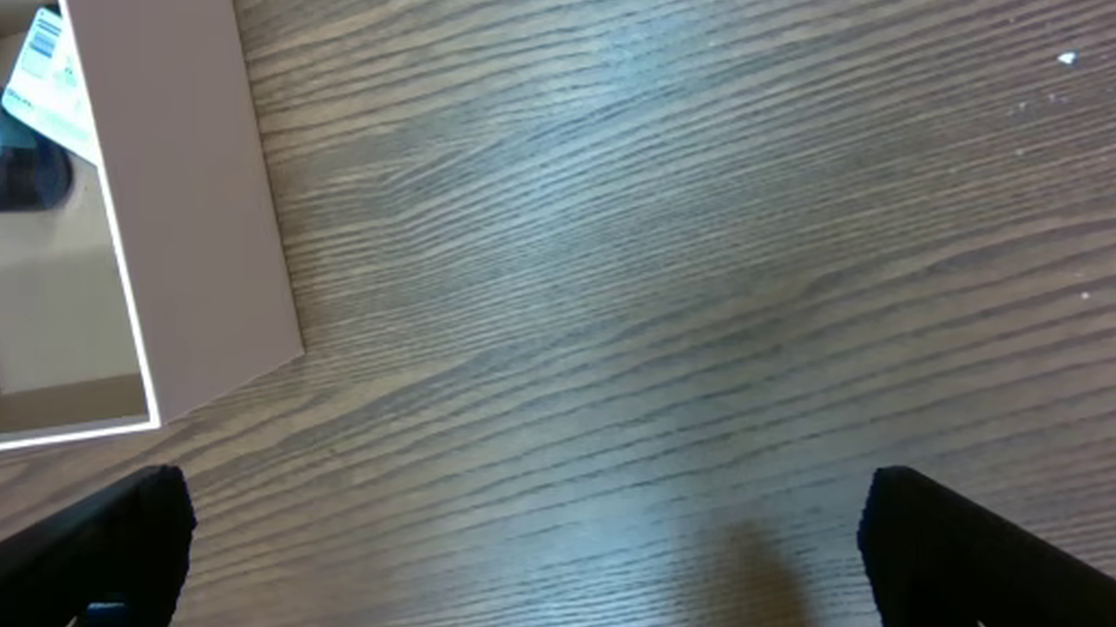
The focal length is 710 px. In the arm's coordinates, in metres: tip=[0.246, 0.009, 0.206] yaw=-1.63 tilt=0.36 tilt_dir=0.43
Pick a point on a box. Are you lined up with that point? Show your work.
Box: at (35, 327)
Going straight down, the gripper lands at: (607, 276)
Offset right in the picture ≈ -0.298 m
Offset up in the picture ≈ -0.037 m
Picture right, in the arm's axes = (cos(yaw), sin(yaw)) = (cos(-1.63), sin(-1.63)) = (-0.059, -0.998)
Picture up, in the arm's axes = (-sin(yaw), cos(yaw)) = (0.998, -0.059)
Move = offset right · picture right + offset up · picture up = -0.298 · (-0.059, -0.998) + (-0.037) · (0.998, -0.059) = (-0.019, 0.300) m
New position = tip + move = (0.246, 0.009) + (-0.019, 0.300) = (0.227, 0.309) m
Distance to move = √((-0.019)² + 0.300²) = 0.301 m
Lined up (within 0.02 m)? 0.301 ≥ 0.02, so no
